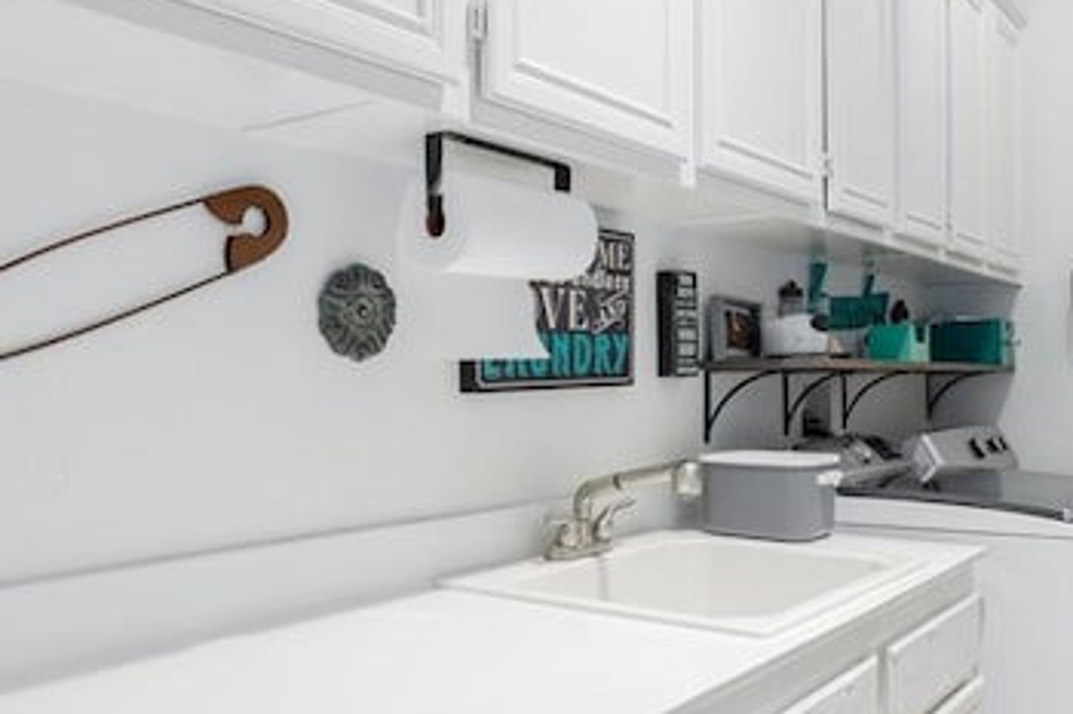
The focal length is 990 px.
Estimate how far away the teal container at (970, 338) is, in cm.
319.5
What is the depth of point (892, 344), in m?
2.461
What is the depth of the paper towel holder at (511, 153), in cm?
135.2
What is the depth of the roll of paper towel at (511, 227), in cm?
138.9
